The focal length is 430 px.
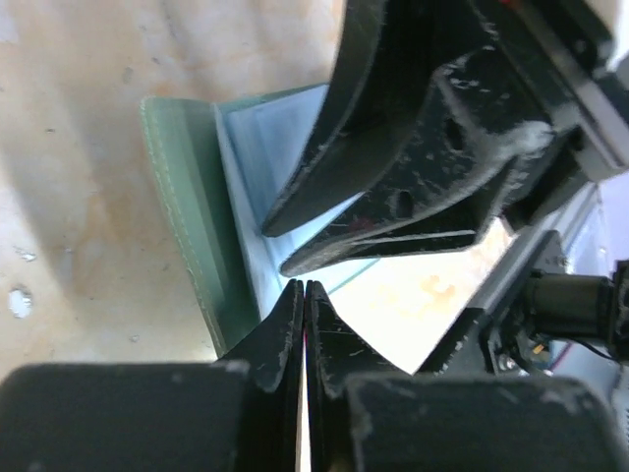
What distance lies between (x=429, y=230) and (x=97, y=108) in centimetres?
12.3

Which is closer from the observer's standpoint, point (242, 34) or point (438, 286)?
point (242, 34)

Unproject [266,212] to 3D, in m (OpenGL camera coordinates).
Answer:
(-0.021, 0.010, -0.189)

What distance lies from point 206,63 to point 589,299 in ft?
1.170

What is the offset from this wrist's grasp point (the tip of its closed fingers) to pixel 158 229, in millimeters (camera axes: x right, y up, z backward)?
(-56, 22, -11)

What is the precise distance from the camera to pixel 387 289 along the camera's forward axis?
263mm

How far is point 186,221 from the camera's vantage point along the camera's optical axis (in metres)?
0.122

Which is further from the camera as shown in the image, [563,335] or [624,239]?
[624,239]

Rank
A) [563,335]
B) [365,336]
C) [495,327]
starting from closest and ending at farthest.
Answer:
[365,336] → [495,327] → [563,335]

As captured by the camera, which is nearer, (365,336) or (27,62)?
(27,62)

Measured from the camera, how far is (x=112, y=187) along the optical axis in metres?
0.148

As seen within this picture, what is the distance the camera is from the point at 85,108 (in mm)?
141

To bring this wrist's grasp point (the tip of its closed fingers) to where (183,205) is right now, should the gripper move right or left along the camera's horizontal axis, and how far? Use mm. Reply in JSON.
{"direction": "left", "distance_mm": 35}

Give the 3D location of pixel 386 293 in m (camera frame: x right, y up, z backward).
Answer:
(0.044, -0.035, -0.262)

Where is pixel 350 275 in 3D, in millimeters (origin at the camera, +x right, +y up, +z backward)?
(20, -22, -238)

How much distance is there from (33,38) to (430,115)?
12.5 cm

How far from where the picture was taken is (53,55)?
13.4 centimetres

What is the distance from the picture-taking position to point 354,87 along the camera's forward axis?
0.119m

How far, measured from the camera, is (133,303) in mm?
153

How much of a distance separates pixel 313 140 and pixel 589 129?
0.083 m

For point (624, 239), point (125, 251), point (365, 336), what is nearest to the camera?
point (125, 251)

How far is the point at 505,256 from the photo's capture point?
1.288 feet

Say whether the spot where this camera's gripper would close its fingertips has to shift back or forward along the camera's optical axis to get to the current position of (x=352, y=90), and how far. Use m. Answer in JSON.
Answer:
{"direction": "back", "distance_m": 0.029}

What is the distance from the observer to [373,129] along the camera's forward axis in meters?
0.134

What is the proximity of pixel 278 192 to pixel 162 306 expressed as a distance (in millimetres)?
71

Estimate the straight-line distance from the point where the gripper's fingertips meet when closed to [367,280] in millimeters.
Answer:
105

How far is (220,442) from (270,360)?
0.166ft
